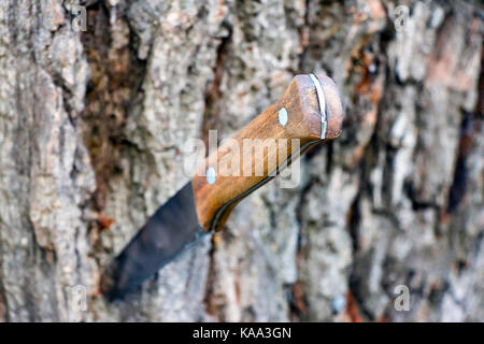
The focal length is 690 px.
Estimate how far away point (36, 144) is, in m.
0.406
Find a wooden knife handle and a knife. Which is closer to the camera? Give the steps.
Wooden knife handle: at (272, 152), depth ≈ 31.9 cm
Knife: at (224, 186), depth ≈ 35.2 cm
Depths: 31.9 < 35.2
Closer to the camera: wooden knife handle
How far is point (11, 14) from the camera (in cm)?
39.4
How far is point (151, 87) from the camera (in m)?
0.424
